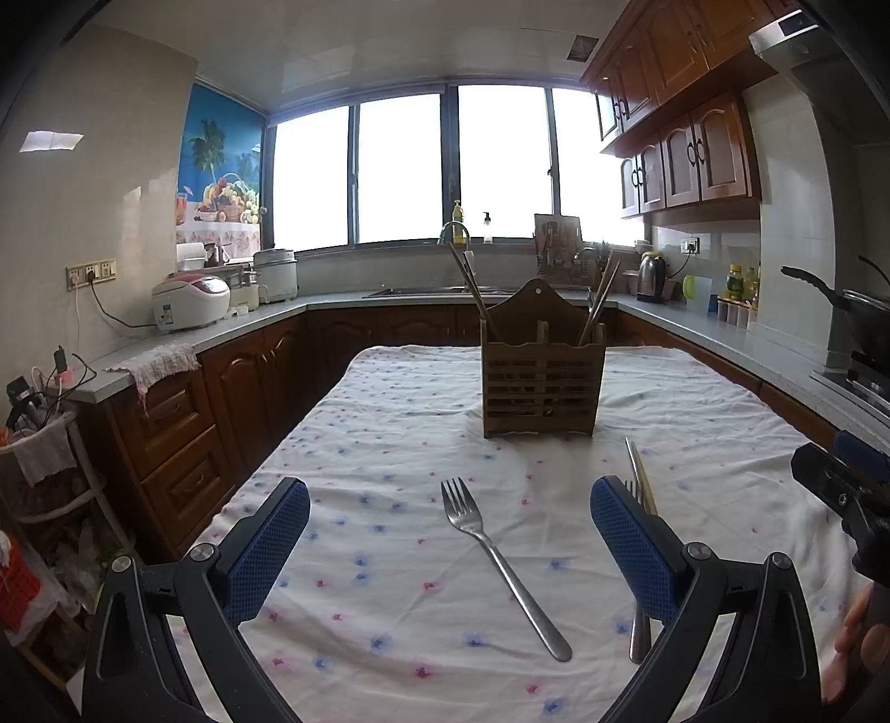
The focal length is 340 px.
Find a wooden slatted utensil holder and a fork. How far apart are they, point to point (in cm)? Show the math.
Wooden slatted utensil holder: pixel (539, 380), depth ≈ 38.8 cm
Fork: pixel (461, 510), depth ≈ 28.3 cm
Gap in the image plane ≈ 14.7 cm
Depth gap = 38.8 - 28.3 = 10.5 cm
Total distance = √(gap in the image plane² + depth gap²) = √(14.7² + 10.5²) = 18.1 cm
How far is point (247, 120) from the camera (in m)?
1.51
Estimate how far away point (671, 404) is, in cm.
47.4
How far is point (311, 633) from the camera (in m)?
0.16
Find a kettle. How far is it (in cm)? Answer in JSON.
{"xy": [653, 270], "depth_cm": 133.4}
